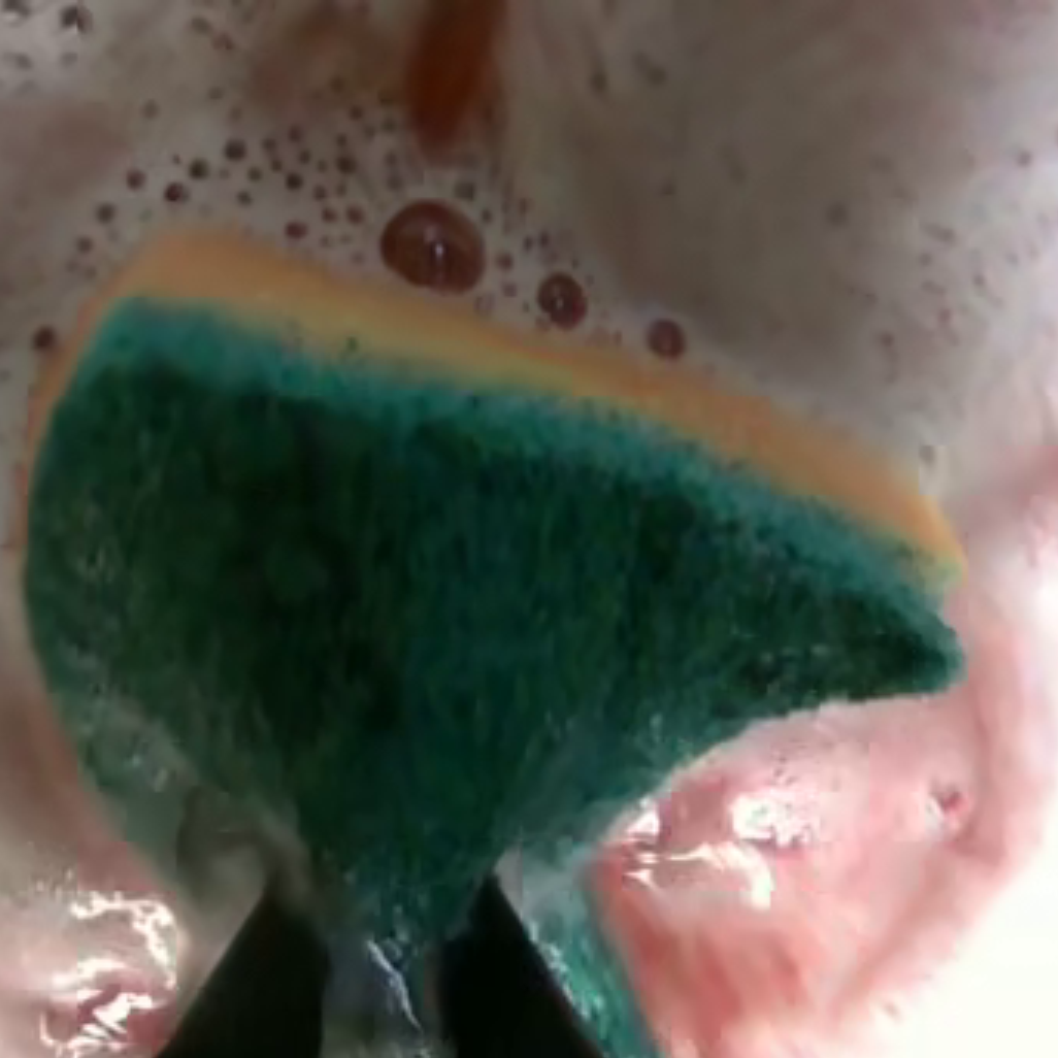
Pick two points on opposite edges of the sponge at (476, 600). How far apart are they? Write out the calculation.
True size ≈ 5.2 cm
Edges: (373, 939), (554, 347)
Apparent size = √((554 − 373)² + (939 − 347)²) = 619 px
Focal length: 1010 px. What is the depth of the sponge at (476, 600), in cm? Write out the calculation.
Distance from the camera = focal length × true size / apparent size = 1010 × 5.2 / 619 = 8.5 cm
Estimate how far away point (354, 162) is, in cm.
7.9
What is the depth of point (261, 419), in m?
0.082
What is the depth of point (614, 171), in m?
0.081
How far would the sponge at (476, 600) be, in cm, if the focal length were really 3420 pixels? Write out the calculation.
Distance from the camera = focal length × true size / apparent size = 3420 × 5.2 / 619 = 28.7 cm
